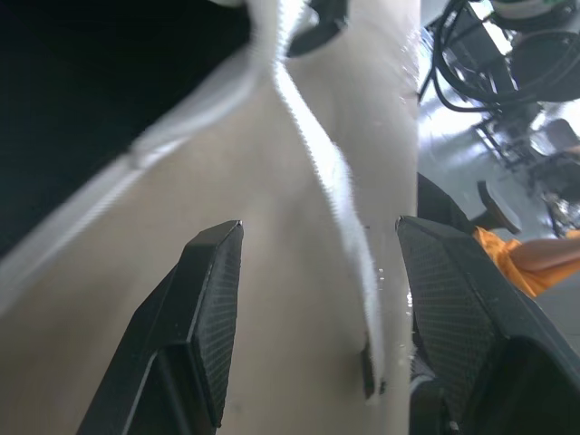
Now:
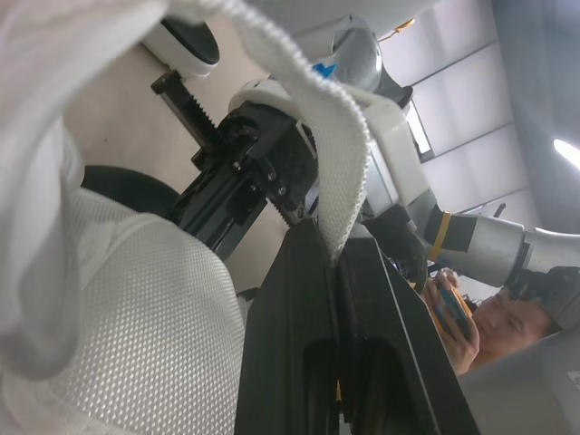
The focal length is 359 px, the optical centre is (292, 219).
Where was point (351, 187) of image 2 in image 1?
moved
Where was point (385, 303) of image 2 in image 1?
on the gripper
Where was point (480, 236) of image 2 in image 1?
out of view
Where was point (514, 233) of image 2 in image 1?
out of view
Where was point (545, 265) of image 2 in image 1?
out of view
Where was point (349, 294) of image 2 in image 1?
on the gripper
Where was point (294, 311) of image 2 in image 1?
on the gripper
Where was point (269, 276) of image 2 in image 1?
on the gripper
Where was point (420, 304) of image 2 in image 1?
on the gripper
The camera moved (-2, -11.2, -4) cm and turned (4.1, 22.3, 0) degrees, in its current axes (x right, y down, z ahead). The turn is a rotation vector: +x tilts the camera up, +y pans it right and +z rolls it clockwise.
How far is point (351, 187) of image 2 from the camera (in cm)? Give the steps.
In image 1: it moved, so can't triangulate
Estimated depth ≈ 7.0 cm
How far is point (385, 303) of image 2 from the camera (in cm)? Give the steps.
In image 1: it moves with the camera, so can't triangulate
Estimated depth ≈ 6.0 cm
